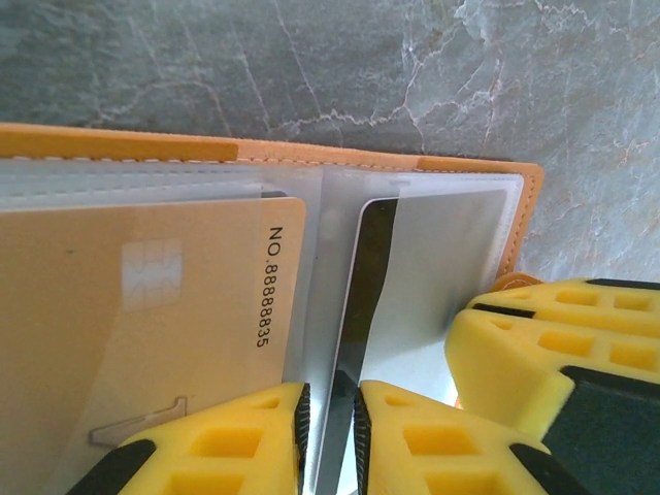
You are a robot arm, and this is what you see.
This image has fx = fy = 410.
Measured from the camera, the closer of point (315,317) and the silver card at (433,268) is point (315,317).
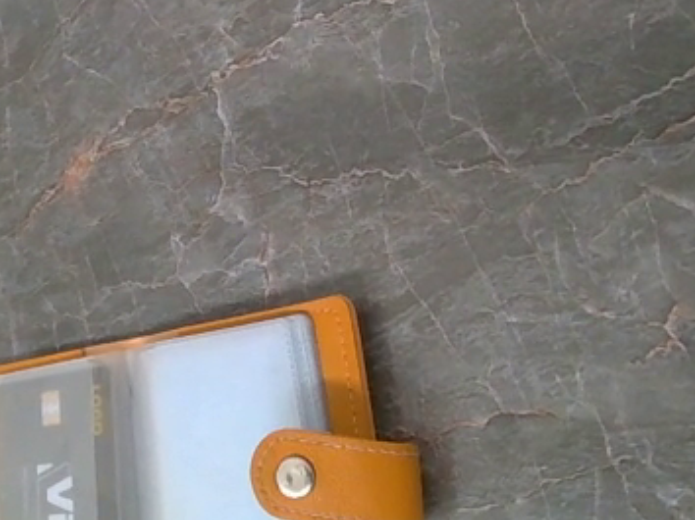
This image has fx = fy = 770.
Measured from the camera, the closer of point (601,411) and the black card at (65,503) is point (601,411).
